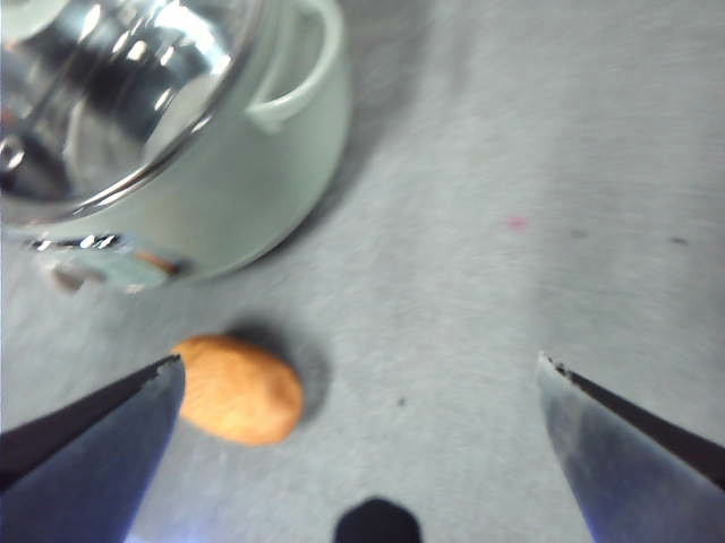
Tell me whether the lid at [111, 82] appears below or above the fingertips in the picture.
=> above
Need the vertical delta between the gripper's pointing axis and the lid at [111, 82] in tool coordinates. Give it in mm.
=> up: 65
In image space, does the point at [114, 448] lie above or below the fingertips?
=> below
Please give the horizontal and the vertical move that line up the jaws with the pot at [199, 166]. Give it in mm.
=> left: 84 and up: 29
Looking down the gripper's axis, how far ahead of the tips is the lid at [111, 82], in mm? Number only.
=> 296
